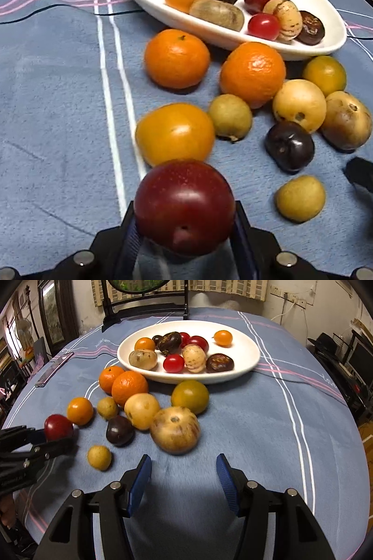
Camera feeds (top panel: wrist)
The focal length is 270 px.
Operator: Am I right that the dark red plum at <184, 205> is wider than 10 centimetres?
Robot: No.
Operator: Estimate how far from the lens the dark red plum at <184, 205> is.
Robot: 9.2 centimetres.
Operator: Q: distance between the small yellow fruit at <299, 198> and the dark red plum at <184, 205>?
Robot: 7.2 centimetres.
